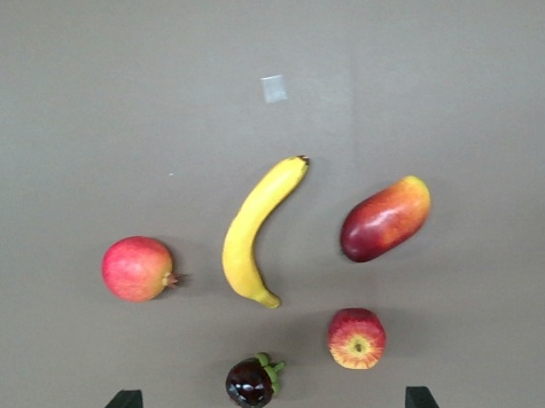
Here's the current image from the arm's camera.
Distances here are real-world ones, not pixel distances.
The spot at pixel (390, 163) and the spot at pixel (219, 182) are 8 in apart.
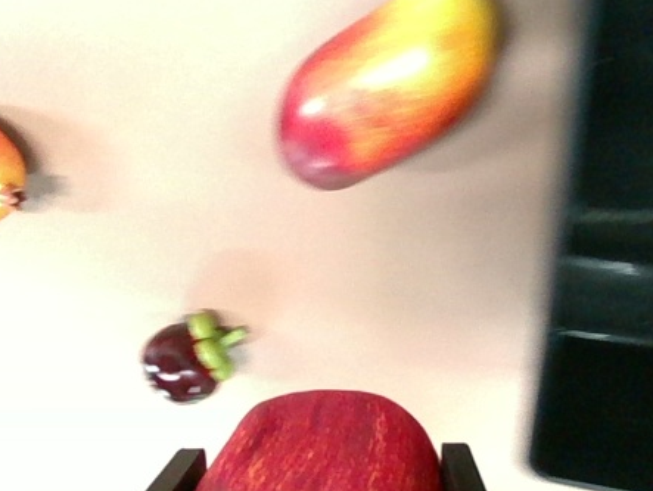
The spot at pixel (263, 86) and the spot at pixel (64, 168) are 7 in apart.
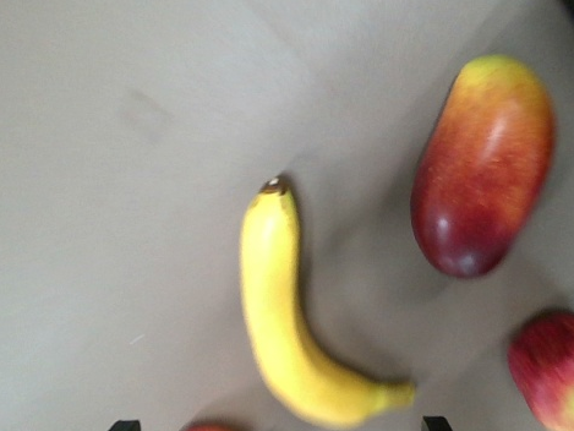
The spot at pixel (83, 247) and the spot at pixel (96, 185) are 2 in apart.
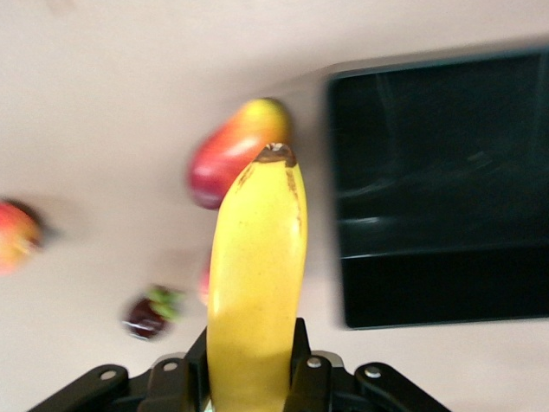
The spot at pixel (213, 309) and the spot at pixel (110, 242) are 14 in apart.
